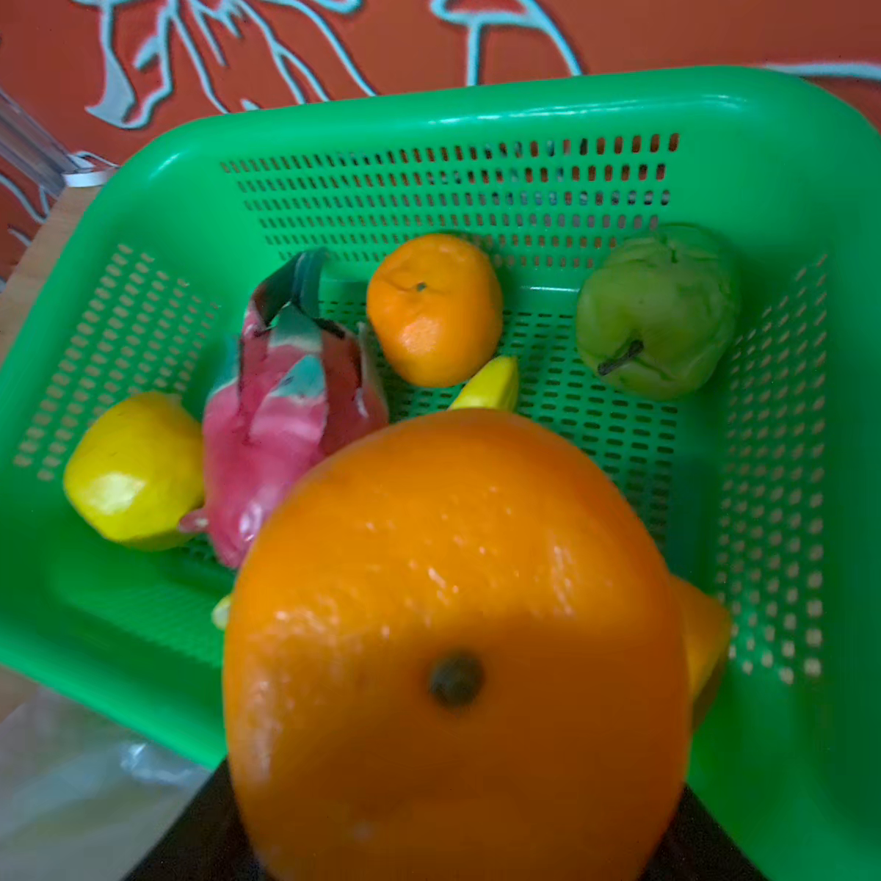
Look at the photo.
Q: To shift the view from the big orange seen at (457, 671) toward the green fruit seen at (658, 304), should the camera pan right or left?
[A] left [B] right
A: B
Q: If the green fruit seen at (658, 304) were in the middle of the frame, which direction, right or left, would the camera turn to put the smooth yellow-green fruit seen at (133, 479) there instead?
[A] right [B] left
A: B
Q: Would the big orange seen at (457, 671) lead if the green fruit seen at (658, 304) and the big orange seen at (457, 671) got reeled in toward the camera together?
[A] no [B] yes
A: B
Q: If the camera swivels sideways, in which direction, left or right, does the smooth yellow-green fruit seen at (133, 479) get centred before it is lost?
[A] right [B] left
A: B
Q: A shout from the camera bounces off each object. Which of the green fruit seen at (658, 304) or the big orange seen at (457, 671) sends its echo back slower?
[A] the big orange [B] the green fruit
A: B
